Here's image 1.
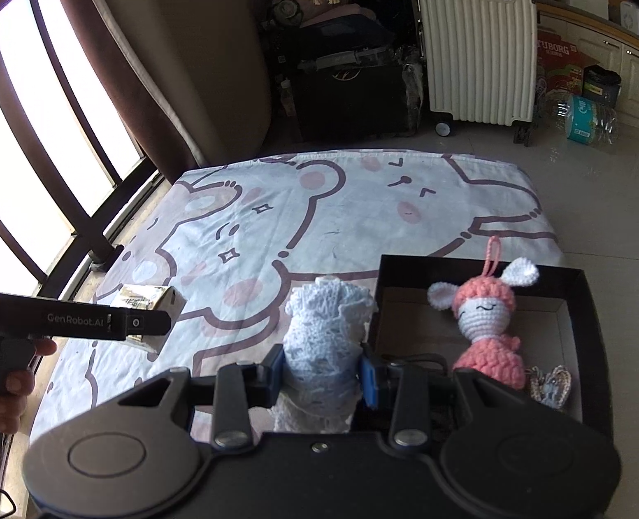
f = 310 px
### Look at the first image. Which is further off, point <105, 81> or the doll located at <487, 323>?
point <105, 81>

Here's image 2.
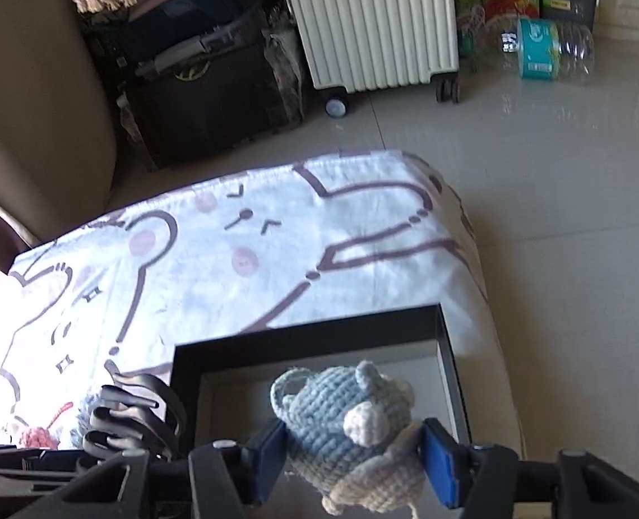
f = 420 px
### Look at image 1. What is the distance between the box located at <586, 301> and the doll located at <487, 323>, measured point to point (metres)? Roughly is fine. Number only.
0.10

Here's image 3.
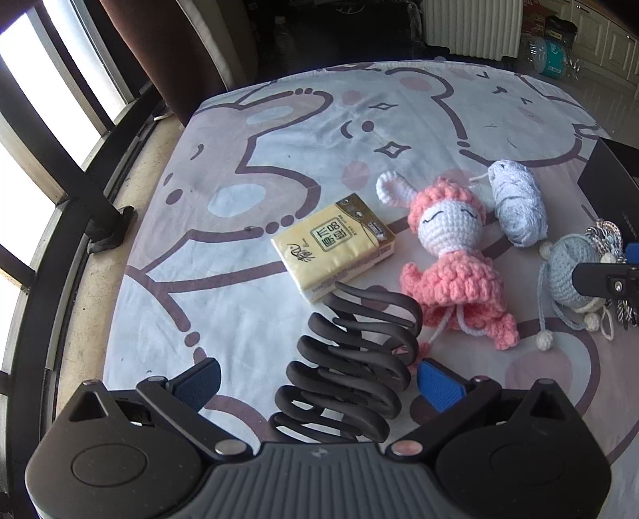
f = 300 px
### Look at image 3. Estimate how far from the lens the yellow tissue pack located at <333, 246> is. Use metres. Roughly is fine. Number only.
0.20

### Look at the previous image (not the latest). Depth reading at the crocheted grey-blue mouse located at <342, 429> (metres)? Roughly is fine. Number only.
0.12

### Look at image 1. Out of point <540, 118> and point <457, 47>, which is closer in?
point <457, 47>

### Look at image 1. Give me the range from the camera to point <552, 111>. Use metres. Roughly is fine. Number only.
0.80

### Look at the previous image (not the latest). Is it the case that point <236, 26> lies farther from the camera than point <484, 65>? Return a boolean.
False

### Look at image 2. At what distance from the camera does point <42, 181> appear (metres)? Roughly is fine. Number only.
0.68

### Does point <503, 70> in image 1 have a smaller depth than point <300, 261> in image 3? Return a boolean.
False

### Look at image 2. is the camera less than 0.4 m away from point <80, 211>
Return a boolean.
False

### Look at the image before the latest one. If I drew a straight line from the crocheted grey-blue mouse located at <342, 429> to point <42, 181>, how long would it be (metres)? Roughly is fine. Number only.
0.82

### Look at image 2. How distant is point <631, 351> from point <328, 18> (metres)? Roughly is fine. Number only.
0.85

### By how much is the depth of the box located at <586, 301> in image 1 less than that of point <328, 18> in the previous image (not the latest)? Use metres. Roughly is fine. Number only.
0.62

